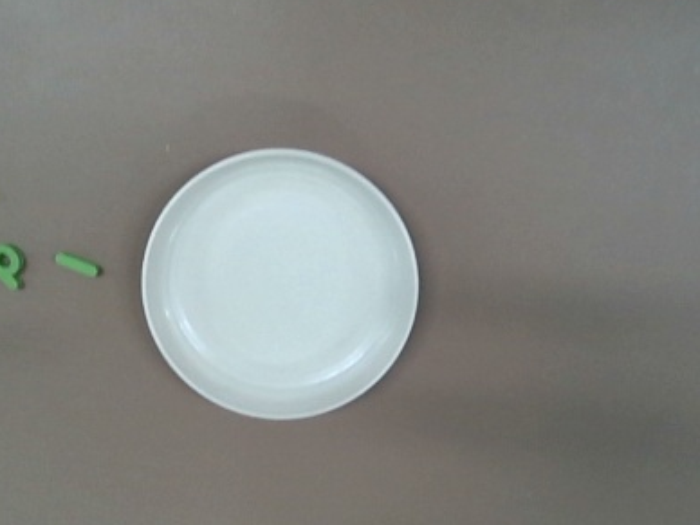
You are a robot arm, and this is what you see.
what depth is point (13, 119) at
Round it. about 50 cm
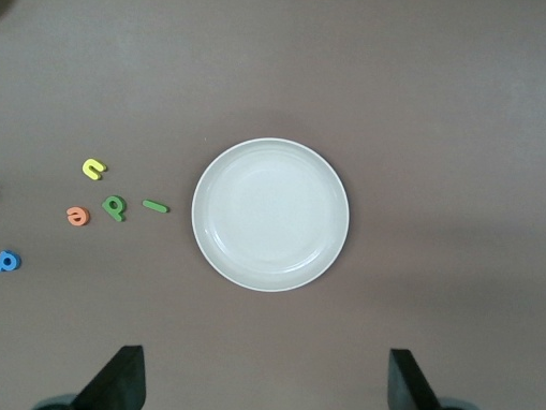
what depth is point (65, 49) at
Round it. about 54 cm
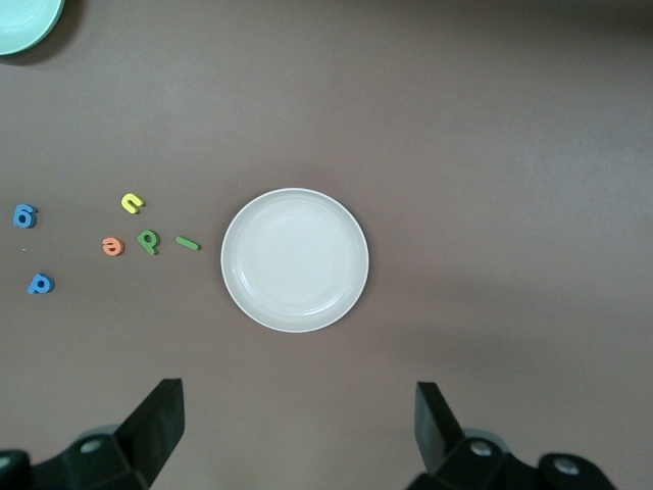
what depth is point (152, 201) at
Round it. about 55 cm
